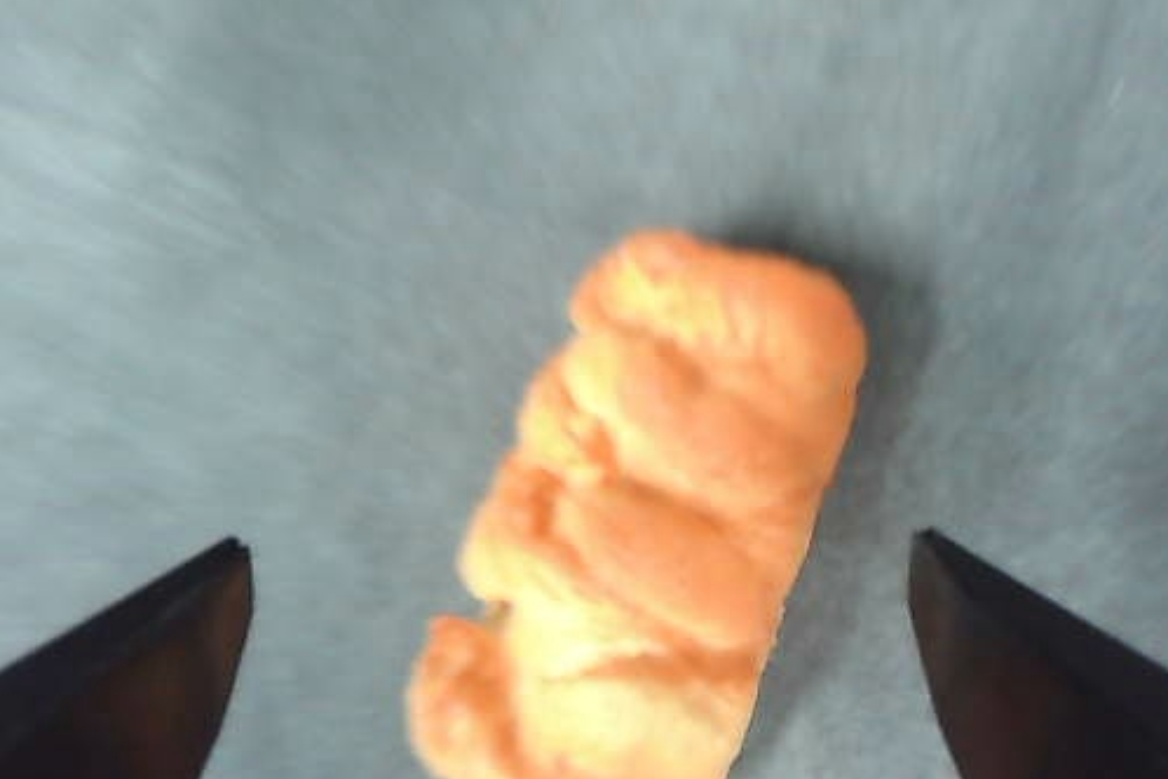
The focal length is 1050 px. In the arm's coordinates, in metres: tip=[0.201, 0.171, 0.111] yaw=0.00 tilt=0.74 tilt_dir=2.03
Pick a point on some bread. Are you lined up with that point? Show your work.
Bread: at (641, 529)
Where the gripper would land if it went straight down: (706, 584)
Error right in the picture ≈ -0.011 m
Error up in the picture ≈ 0.009 m
Picture right, in the arm's axes = (cos(yaw), sin(yaw)) = (cos(0.00), sin(0.00)) = (1.000, 0.000)
Picture up, in the arm's axes = (-sin(yaw), cos(yaw)) = (0.000, 1.000)
Move = error right × picture right + error up × picture up = -0.011 × (1.000, 0.000) + 0.009 × (0.000, 1.000) = (-0.011, 0.009) m
New position = tip + move = (0.201, 0.171) + (-0.011, 0.009) = (0.190, 0.180) m
Distance to move = √((-0.011)² + 0.009²) = 0.014 m
Lined up (within 0.02 m)? 0.014 < 0.02, so yes
